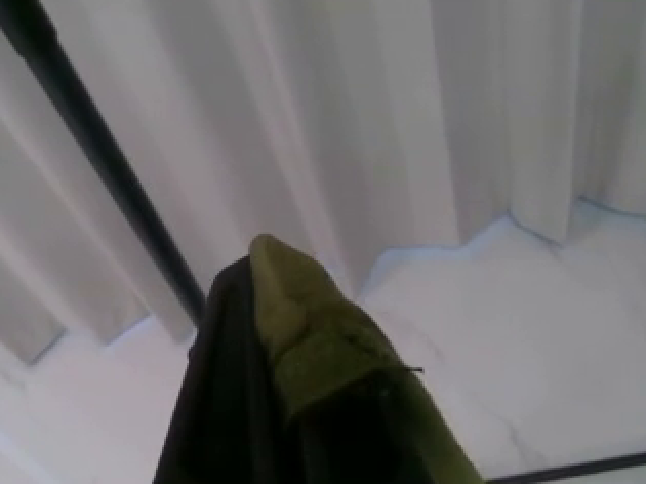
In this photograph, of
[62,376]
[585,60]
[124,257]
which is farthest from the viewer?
[62,376]

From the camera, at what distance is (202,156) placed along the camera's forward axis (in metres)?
1.183

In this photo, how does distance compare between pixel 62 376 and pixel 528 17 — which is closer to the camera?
pixel 528 17

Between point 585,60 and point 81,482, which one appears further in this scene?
point 81,482

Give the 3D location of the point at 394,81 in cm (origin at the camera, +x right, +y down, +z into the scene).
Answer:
(11.3, -26.5, 116.9)

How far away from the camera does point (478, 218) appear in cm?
146.4

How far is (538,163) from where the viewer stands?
132.8 cm

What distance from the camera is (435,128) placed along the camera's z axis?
1228mm

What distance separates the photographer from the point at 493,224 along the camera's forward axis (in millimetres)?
1515

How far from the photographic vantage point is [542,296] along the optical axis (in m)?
1.401

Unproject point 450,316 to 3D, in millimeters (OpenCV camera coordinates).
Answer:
(252, 155, 1410)

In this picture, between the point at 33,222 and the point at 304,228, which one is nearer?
the point at 33,222

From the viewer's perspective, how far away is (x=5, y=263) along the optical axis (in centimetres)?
134.8

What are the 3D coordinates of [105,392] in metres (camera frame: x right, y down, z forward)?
(-0.493, 0.345, 1.448)

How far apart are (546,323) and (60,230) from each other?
0.966 metres

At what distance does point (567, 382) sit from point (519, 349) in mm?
100

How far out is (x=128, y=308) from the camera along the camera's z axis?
1.497 m

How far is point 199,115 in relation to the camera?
44.12 inches

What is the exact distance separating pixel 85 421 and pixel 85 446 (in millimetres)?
60

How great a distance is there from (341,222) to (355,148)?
0.152 m

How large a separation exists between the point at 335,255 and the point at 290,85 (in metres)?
0.415

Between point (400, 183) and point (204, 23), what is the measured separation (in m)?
0.529

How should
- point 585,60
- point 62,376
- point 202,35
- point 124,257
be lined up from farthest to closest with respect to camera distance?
point 62,376
point 124,257
point 585,60
point 202,35
